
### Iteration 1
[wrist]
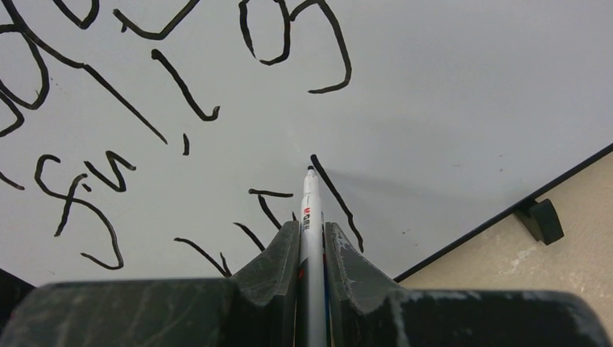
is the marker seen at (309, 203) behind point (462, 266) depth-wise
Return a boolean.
false

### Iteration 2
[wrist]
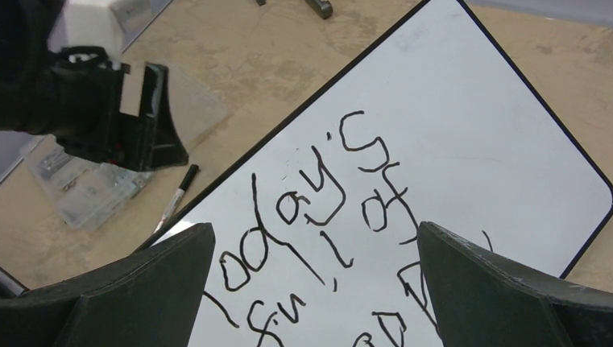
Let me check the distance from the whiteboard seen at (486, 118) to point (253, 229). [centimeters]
approx. 24.4 centimeters
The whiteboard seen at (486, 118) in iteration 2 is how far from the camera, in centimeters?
approx. 33.4 centimeters
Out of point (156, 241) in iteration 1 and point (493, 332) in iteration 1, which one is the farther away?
point (156, 241) in iteration 1
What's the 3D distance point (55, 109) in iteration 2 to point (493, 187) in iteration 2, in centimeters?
approx. 38.5 centimeters
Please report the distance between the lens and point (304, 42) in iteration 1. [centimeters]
approx. 16.0 centimeters
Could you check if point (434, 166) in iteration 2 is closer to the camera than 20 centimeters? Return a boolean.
false
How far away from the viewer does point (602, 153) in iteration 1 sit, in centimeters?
approx. 21.4 centimeters
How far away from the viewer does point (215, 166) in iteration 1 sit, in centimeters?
approx. 18.6 centimeters
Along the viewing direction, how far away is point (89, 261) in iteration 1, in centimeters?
approx. 20.5 centimeters
